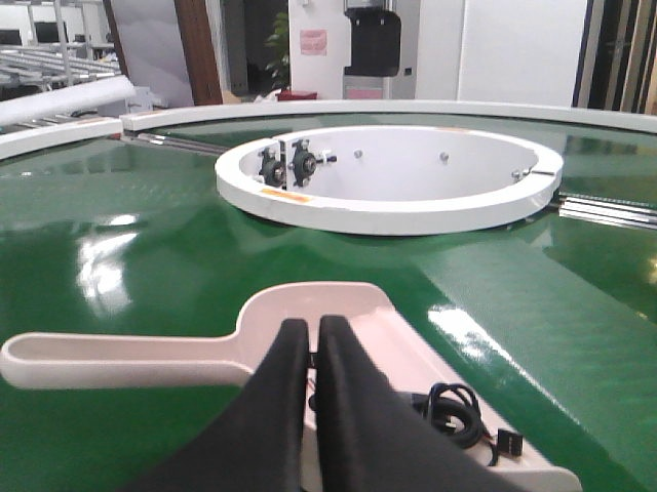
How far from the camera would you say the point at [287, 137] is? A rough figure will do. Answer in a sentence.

The depth at the point at [287, 137] is 1077mm.

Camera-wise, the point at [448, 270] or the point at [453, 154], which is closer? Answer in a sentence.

Weighing the point at [448, 270] against the point at [453, 154] for camera distance, the nearer is the point at [448, 270].

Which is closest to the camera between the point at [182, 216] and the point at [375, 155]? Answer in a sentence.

Between the point at [375, 155] and the point at [182, 216], the nearer to the camera turns out to be the point at [182, 216].

